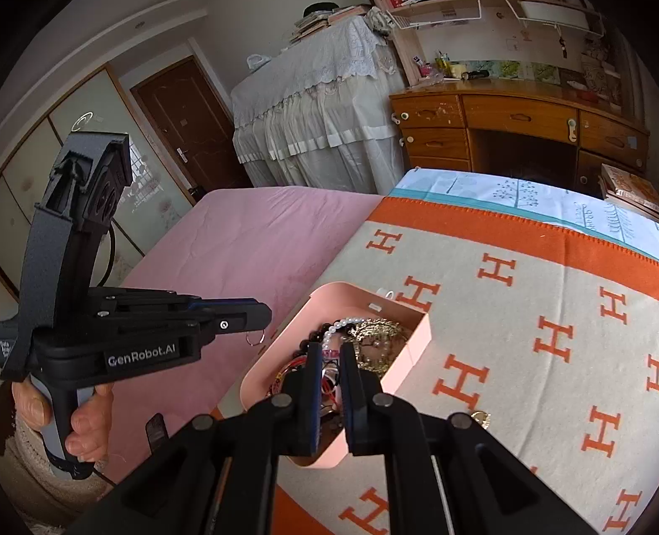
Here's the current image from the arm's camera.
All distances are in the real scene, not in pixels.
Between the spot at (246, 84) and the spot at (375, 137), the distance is 1.328 metres.
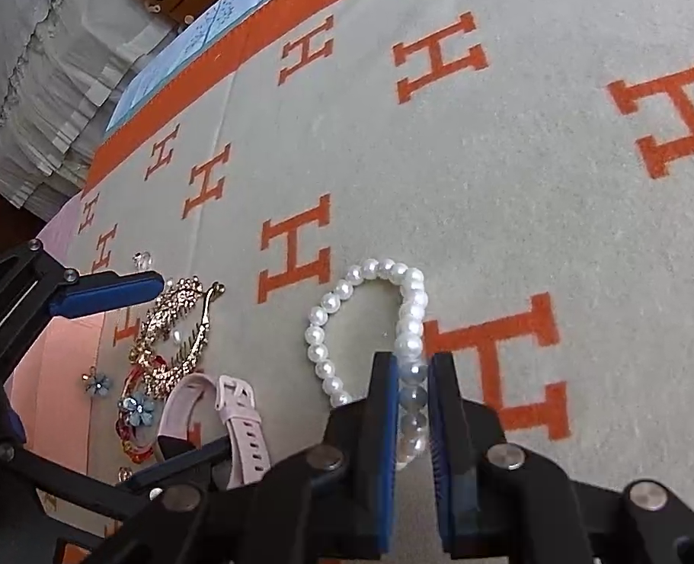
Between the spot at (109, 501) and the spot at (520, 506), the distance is 0.144 metres.
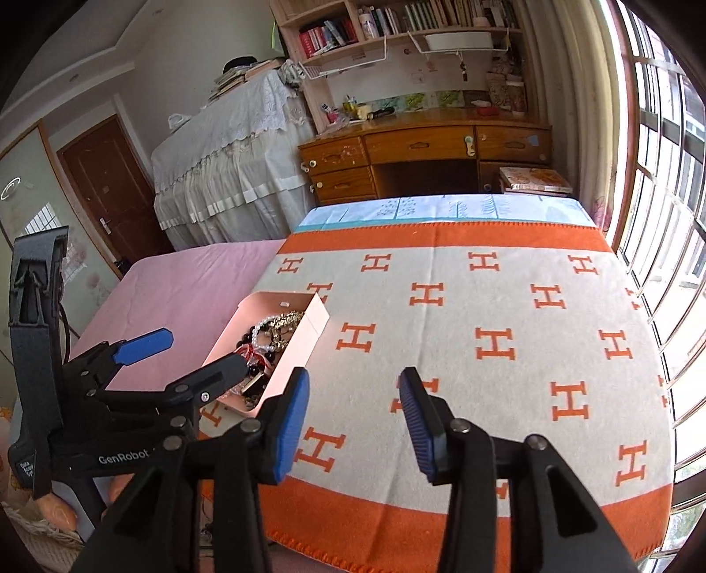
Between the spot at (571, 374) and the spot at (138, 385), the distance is 0.975 metres.
